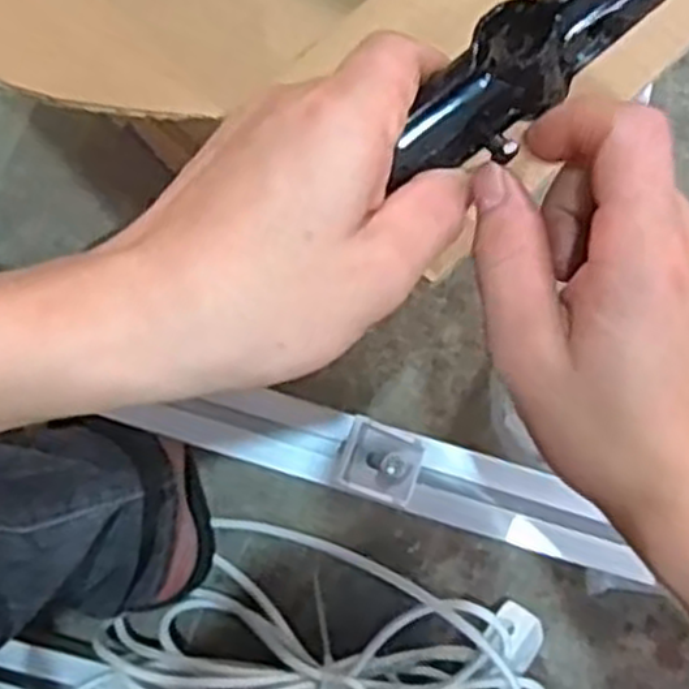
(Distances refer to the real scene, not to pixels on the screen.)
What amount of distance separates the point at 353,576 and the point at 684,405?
1.446 ft

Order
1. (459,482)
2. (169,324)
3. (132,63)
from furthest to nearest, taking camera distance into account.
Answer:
(459,482)
(132,63)
(169,324)

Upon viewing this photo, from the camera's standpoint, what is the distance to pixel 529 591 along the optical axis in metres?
0.678

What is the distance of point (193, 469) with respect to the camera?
0.711 m

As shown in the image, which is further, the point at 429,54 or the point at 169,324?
the point at 429,54

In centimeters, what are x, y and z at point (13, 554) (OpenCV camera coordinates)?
(-14.0, 8.8, 47.3)

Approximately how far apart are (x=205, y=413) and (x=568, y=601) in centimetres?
29.3

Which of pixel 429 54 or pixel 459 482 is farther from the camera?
pixel 459 482

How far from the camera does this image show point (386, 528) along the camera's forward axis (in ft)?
2.284

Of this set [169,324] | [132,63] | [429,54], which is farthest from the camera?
[132,63]

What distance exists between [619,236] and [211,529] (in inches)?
19.25

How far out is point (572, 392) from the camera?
0.280m

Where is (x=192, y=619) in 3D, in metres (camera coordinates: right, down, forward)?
(-0.095, 0.177, 0.702)

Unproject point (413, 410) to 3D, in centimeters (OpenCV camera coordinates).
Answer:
(5.2, 4.5, 70.7)

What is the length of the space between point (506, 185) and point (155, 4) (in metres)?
0.322

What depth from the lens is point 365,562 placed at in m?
0.695

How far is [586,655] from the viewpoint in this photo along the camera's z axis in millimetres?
669

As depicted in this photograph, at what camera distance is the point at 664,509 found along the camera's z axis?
283mm

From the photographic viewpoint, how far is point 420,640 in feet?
2.176

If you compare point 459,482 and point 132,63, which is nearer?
point 132,63

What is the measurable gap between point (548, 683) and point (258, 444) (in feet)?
0.901

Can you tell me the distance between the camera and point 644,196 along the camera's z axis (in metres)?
0.262

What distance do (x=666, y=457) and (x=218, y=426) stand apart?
0.308m
